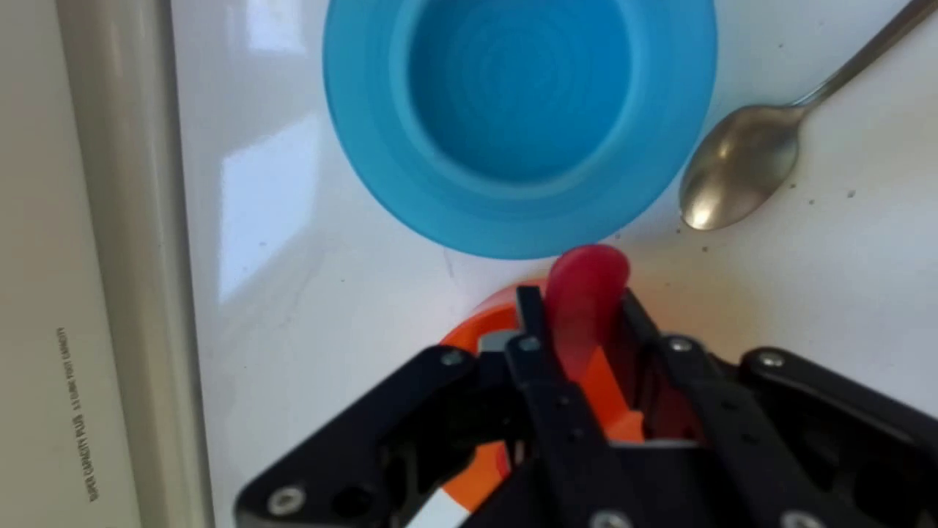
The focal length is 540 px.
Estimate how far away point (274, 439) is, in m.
0.295
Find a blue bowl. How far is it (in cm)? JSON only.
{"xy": [519, 105], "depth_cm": 20.8}
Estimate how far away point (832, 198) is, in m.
0.209
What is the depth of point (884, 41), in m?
0.185
